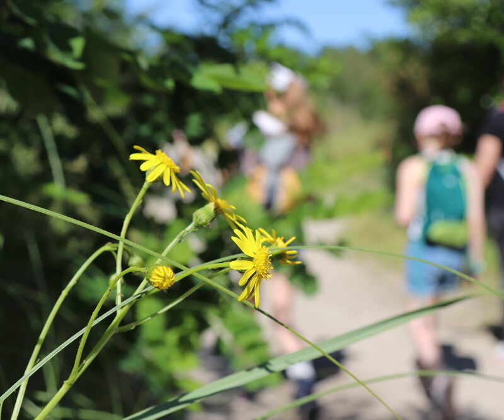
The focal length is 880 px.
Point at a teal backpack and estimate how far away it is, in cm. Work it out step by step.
Location: (445, 203)
Opposite edges: (444, 152), (446, 245)
Span in pixels = sqrt((446 - 444)**2 + (245 - 152)**2) = 93 px
Physical span ~ 40.0 cm
Distance from the camera = focal length * physical span / span in pixels = 880 * 40.0 / 93 = 378.5 cm
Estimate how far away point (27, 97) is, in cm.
222.5
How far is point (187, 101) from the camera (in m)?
2.54
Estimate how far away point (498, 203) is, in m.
4.18
